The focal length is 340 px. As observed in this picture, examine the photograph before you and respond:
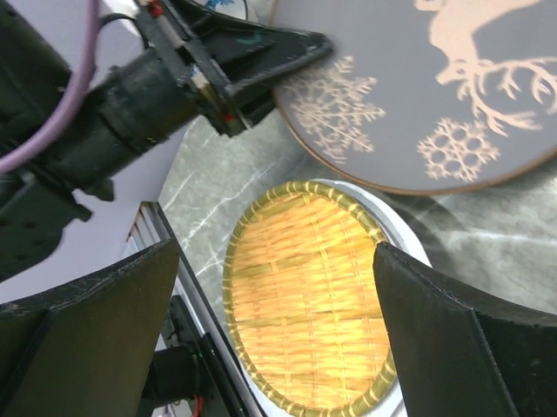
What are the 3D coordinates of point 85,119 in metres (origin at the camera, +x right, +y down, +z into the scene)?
(-0.130, -0.057, 0.222)

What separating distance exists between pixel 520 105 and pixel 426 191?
67mm

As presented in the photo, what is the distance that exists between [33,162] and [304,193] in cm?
18.1

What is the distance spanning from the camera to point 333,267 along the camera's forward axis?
253 mm

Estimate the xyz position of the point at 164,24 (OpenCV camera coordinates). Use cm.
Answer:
(-8.0, -12.1, 22.5)

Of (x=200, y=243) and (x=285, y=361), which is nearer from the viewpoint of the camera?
(x=285, y=361)

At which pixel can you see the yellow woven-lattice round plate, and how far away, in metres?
[305,330], 0.270 metres

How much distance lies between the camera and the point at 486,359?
0.211ft

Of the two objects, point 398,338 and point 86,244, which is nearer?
point 398,338

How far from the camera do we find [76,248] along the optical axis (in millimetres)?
586

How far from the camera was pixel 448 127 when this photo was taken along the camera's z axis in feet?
0.667

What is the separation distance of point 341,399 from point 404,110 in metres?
0.196

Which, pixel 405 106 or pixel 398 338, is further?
pixel 405 106

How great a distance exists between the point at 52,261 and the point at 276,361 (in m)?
0.487

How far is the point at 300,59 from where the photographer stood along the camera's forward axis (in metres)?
0.233

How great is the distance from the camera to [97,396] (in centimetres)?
8.9

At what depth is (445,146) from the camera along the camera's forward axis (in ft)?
0.663

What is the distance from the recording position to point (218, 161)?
44.9 centimetres
